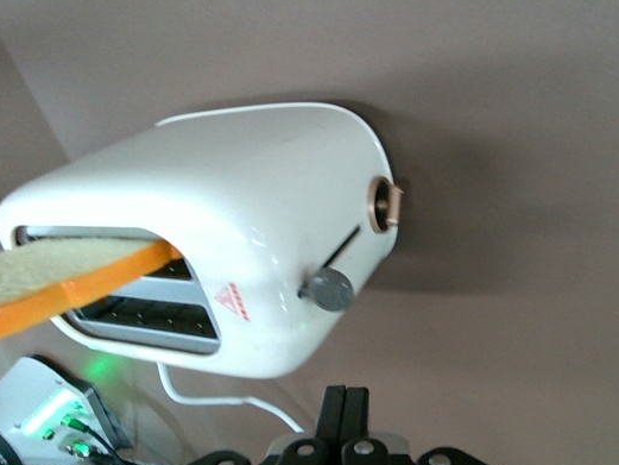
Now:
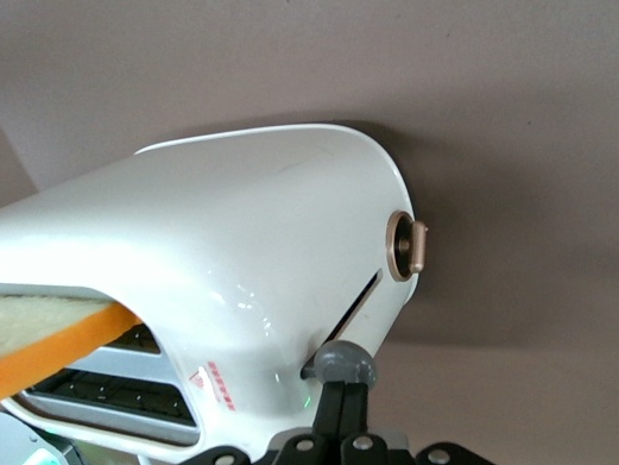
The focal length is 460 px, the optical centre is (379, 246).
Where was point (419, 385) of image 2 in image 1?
[400, 328]
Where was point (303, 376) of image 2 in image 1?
[300, 296]
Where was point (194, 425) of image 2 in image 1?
[216, 337]
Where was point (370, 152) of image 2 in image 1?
[356, 127]
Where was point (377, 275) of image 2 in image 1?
[360, 226]
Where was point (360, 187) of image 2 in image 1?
[347, 156]
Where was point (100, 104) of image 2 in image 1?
[125, 80]
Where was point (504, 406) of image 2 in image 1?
[469, 344]
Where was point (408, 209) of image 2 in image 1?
[387, 175]
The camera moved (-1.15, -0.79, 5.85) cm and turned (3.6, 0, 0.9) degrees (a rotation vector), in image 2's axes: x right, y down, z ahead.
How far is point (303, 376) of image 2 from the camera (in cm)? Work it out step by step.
Same point in image 1: (300, 296)
Lens distortion: small
Corrected for the turn = (300, 296) rotated by (-3.6, 0, -0.9) degrees = (300, 327)
Parallax in y = 327 - 376 = -49 px
Pixels from centre = 327 - 246 = 81 px
Depth = (focal length * move down - pixels from centre * move ahead) / parallax = (460 * (-0.79) - 81 * 5.85) / (-49) = (-363.4 - 473.85) / (-49) = -837.25 / (-49) = 17.1 cm
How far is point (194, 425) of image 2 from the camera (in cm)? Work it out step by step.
Same point in image 1: (216, 337)
Lens distortion: small
Corrected for the turn = (216, 337) rotated by (-3.6, 0, -0.9) degrees = (215, 370)
Parallax in y = 370 - 425 = -55 px
Pixels from centre = 370 - 246 = 124 px
Depth = (focal length * move down - pixels from centre * move ahead) / parallax = (460 * (-0.79) - 124 * 5.85) / (-55) = (-363.4 - 725.4) / (-55) = -1088.8 / (-55) = 19.8 cm
